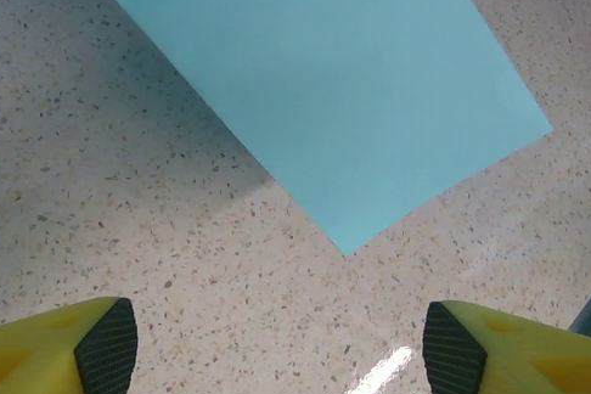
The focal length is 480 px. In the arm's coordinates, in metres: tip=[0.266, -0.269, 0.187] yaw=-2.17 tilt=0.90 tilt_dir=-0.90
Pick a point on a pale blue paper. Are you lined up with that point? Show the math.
Pale blue paper: pixel (326, 32)
Where the gripper would land if lowered vertically: (166, 326)
Error right in the picture ~ 0.025 m
Error up in the picture ~ 0.090 m
Picture right, in the arm's axes = (cos(yaw), sin(yaw)) = (cos(-2.17), sin(-2.17)) = (-0.564, -0.826)
Picture up, in the arm's axes = (-sin(yaw), cos(yaw)) = (0.826, -0.564)
Move = error right * picture right + error up * picture up = 0.025 * (-0.564, -0.826) + 0.090 * (0.826, -0.564) = (0.060, -0.071) m
Goal = tip + move = (0.266, -0.269) + (0.060, -0.071) = (0.326, -0.340) m
Distance to move = sqrt(0.060**2 + (-0.071)**2) = 0.093 m
Lined up (within 0.02 m)? 0.093 >= 0.02, so no
